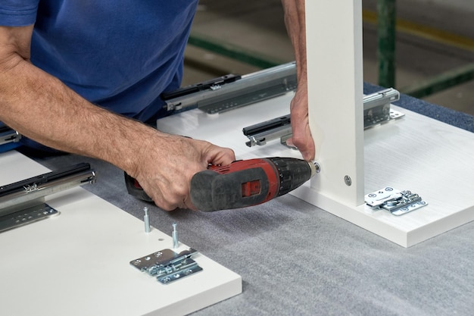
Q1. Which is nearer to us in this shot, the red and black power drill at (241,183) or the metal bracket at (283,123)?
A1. The red and black power drill

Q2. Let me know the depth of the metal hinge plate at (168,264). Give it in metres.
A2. 1.29 metres

